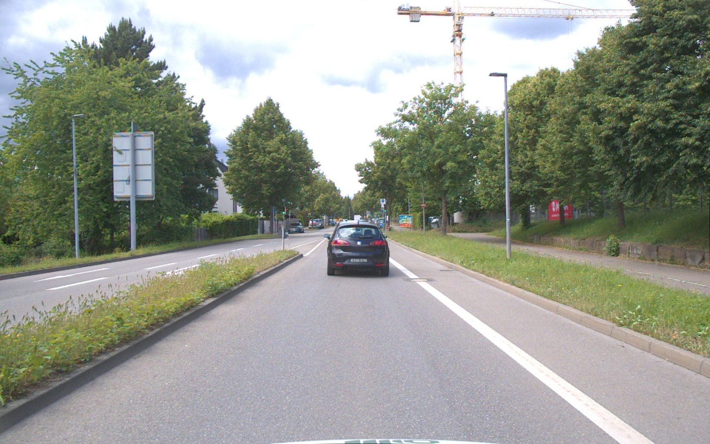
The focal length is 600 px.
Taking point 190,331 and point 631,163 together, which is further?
point 631,163

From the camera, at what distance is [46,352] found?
16.9ft

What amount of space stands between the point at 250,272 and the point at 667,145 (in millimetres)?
14762

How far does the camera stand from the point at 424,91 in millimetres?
44831

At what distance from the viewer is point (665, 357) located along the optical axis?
6.85 metres

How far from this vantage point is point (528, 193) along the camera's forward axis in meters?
36.4

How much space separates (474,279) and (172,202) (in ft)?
95.0

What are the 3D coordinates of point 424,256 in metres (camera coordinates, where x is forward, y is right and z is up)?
(25.39, 2.71, -1.57)

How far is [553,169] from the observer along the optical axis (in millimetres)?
29557

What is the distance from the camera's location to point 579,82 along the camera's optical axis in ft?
97.1

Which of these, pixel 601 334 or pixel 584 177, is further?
pixel 584 177

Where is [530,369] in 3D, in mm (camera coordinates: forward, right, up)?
(6289, 1790, -1517)

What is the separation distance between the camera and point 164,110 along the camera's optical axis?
3636 centimetres

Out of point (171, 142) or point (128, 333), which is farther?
point (171, 142)

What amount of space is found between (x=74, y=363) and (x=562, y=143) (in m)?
27.5

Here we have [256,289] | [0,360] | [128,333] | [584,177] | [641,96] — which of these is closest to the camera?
[0,360]

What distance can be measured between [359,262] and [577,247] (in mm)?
21246

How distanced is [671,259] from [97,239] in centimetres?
3206

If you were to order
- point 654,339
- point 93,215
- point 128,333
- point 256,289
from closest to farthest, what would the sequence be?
point 128,333, point 654,339, point 256,289, point 93,215

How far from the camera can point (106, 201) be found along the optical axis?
36.3 metres

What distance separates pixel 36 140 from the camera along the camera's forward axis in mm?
32535

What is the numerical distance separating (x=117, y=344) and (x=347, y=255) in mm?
9226

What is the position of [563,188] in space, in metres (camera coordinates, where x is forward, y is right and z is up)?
(29.80, 10.09, 1.43)
